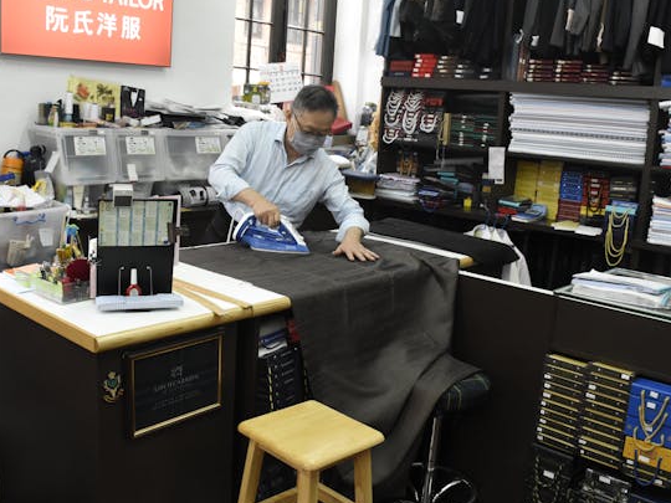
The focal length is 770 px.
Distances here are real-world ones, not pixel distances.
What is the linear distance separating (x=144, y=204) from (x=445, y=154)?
2.90m

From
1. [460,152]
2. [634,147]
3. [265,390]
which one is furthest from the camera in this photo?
[460,152]

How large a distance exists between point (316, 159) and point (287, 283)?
0.90 metres

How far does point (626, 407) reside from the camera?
235cm

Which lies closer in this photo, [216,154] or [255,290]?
[255,290]

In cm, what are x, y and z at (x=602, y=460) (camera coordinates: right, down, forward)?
(83, 65, 242)

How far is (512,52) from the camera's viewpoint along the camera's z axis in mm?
4296

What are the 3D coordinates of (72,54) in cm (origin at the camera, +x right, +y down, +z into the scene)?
(-144, -108, 413)

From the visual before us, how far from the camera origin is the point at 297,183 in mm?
3117

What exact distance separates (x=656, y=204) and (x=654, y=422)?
1.65 meters

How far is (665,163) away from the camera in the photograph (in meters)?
3.64

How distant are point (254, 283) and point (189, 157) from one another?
2072 mm

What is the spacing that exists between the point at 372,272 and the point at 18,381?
3.80ft

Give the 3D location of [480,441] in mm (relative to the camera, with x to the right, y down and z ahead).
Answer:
(519, 683, 2788)

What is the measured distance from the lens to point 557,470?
98.7 inches

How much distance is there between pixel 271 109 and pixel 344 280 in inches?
118

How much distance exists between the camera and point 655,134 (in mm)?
3685

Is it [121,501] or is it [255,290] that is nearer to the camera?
[121,501]

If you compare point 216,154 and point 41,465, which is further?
point 216,154

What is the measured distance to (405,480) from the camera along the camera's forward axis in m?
2.46

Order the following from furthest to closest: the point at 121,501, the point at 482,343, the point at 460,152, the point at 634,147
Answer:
the point at 460,152
the point at 634,147
the point at 482,343
the point at 121,501

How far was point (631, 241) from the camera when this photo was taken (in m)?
3.80

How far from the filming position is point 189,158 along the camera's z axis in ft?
14.0
